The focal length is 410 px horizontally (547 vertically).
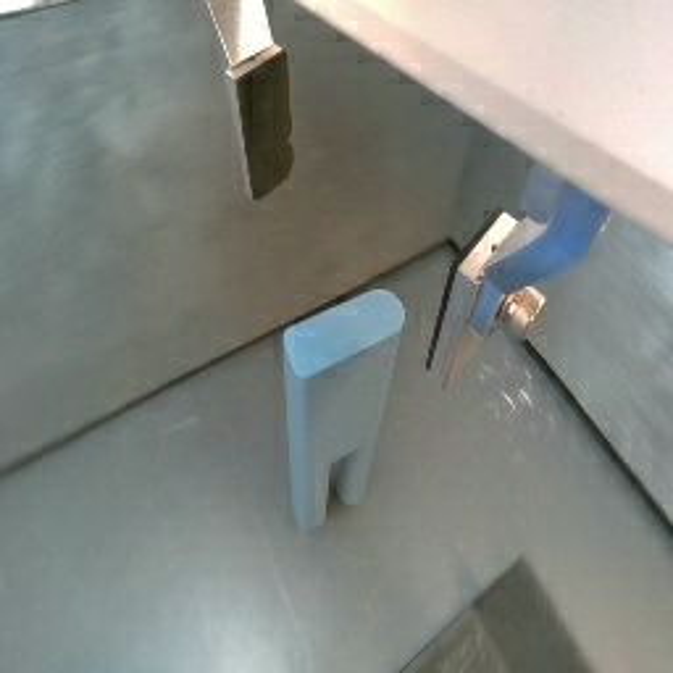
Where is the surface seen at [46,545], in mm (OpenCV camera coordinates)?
(-187, 104, 269)

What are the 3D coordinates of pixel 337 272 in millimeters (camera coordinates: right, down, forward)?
(8, -43, 364)

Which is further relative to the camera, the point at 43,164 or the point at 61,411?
the point at 61,411

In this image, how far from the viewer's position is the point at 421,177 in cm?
38.5

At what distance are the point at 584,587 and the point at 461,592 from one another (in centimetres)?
8.4

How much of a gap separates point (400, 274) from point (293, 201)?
118 millimetres

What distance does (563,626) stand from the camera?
22.7 cm

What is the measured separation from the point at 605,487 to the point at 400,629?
6.99 inches

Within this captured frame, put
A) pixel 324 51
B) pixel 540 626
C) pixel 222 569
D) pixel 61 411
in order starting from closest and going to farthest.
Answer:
pixel 540 626, pixel 222 569, pixel 61 411, pixel 324 51

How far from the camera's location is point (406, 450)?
311 millimetres

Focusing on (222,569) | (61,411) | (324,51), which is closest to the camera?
(222,569)

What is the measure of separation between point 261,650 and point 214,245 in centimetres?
21.5

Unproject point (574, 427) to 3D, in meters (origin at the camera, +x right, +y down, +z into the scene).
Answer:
(0.197, 0.055, 0.326)

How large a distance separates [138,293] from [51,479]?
0.380 ft

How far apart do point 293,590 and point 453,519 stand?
11.7cm

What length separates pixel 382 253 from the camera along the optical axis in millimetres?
379

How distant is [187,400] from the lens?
0.32 m

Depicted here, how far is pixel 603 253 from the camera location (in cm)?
32.7

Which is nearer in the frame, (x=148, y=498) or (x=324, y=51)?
(x=148, y=498)

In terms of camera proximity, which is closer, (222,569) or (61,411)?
(222,569)

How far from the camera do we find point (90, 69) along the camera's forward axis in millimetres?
277

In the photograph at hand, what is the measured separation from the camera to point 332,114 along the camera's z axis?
1.130 feet

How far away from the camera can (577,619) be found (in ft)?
0.86
